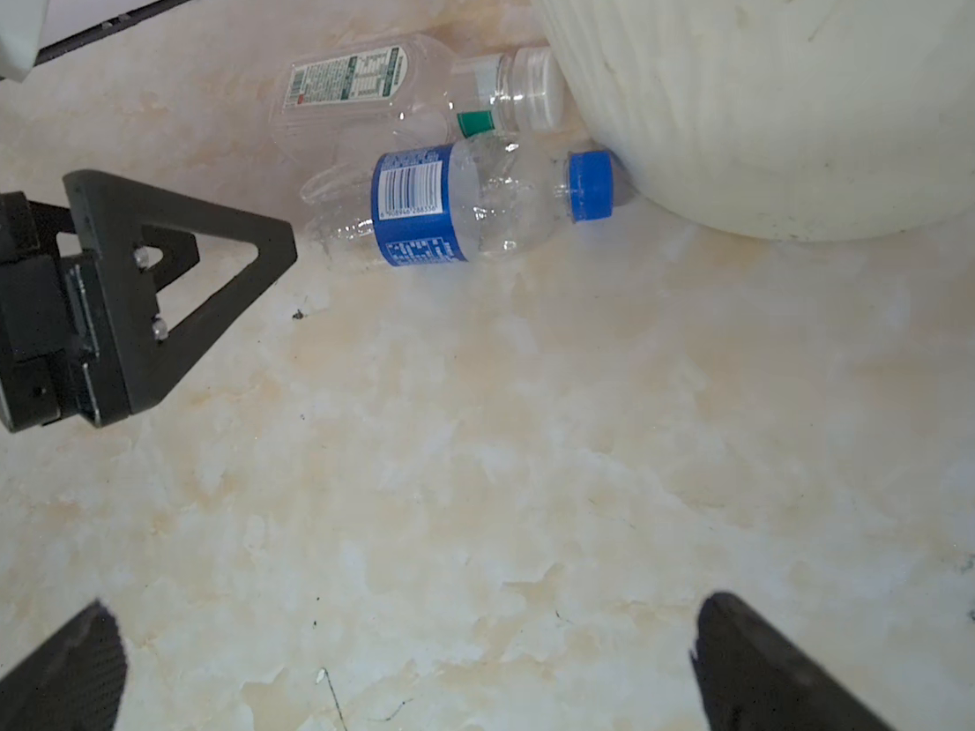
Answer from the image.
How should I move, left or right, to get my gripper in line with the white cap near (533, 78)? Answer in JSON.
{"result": "right"}

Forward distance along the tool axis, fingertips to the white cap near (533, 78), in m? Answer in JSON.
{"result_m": 0.240}

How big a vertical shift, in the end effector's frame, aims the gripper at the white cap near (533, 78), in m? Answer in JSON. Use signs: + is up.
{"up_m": 0.045}

